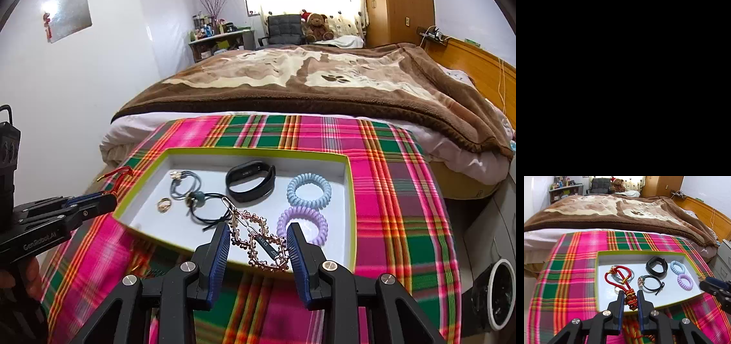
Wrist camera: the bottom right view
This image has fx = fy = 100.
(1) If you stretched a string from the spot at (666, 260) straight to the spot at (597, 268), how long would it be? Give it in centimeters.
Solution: Looks like 20.4 cm.
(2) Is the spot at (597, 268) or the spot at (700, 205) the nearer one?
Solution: I'd say the spot at (597, 268).
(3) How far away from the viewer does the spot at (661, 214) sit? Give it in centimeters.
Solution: About 106.4 cm.
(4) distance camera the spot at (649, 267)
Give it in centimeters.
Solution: I'd estimate 25.0 cm.
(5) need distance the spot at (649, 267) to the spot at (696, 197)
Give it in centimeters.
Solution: 190.0 cm
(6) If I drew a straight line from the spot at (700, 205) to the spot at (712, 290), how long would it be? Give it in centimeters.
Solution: They're about 171.9 cm apart.
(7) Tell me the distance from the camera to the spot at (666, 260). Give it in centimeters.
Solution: Close to 29.9 cm.
